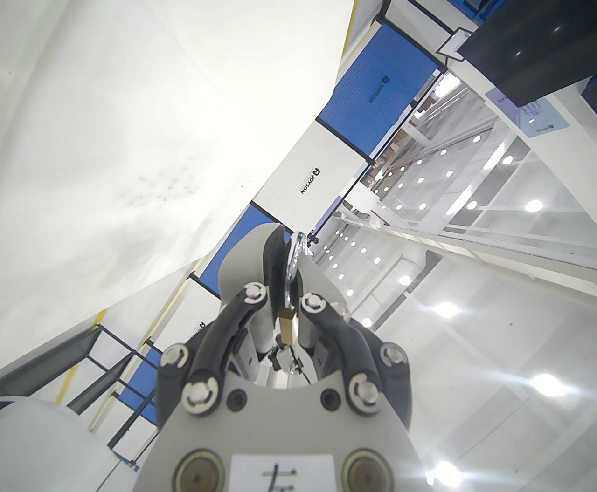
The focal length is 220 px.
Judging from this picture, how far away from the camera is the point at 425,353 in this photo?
24.472 feet

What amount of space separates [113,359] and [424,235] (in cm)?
969.4

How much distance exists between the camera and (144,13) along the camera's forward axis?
0.11 metres

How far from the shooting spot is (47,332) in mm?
244

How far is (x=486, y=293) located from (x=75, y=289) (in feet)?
30.61

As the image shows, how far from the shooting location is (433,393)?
670.8 centimetres

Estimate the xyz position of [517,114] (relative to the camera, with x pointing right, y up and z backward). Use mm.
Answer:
(2714, 1577, -2408)

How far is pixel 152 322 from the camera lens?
12.678ft

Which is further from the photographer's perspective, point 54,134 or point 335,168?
point 335,168

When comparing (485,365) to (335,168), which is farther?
(485,365)

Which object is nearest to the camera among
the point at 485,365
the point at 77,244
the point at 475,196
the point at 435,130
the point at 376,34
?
the point at 77,244

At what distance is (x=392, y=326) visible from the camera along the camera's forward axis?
8.88 metres

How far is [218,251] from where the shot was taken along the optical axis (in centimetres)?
355.2

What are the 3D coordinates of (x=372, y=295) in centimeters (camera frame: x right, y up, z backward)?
(372.4, -217.5, -998.8)

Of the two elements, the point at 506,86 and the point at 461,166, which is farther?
the point at 461,166

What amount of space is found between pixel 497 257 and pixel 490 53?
20.443 feet

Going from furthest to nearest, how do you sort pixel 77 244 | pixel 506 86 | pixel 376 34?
pixel 376 34 → pixel 506 86 → pixel 77 244

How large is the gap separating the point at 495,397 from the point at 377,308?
4674 millimetres

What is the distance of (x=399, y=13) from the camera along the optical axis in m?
2.38

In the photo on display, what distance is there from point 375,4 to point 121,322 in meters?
4.66

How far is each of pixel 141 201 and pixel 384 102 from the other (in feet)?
11.29

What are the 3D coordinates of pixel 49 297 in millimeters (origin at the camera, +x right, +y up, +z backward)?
(-240, -51, -205)

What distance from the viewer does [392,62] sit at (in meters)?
2.69
